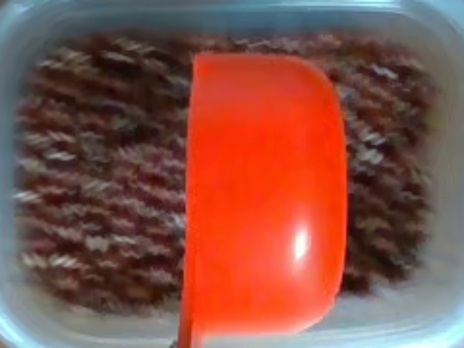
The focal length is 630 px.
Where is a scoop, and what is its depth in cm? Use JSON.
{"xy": [265, 134], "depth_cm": 10.8}
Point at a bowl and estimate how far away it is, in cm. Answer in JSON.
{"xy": [399, 327], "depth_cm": 18.6}
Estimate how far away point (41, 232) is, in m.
0.193
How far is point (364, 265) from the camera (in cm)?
21.1
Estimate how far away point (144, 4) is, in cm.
18.5
